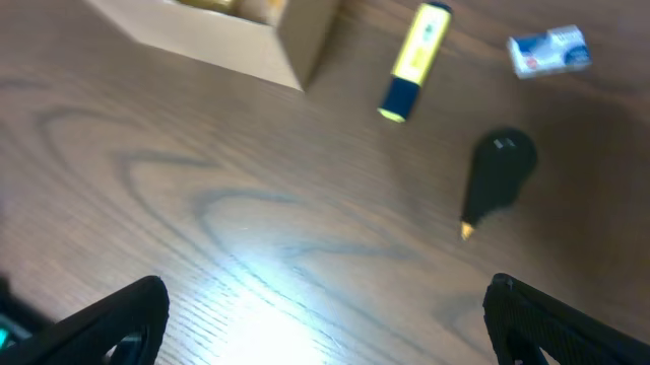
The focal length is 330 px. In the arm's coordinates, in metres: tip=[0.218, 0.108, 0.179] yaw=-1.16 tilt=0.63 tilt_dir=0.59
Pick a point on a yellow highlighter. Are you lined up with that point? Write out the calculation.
Yellow highlighter: pixel (430, 25)
Spot straight below the gripper: (352, 263)
Error right in the image ~ 0.074 m
Error up in the image ~ 0.207 m
Image right, in the arm's axes = (cos(yaw), sin(yaw)) = (cos(-1.16), sin(-1.16)) = (0.399, -0.917)
Image up, in the arm's axes = (-sin(yaw), cos(yaw)) = (0.917, 0.399)
Move = error right * image right + error up * image up = 0.074 * (0.399, -0.917) + 0.207 * (0.917, 0.399) = (0.219, 0.015) m
Target = tip + move = (0.218, 0.108) + (0.219, 0.015) = (0.437, 0.123) m
Length of the move = sqrt(0.219**2 + 0.015**2) = 0.220 m
Lined up (within 0.02 m)? 0.220 >= 0.02, so no
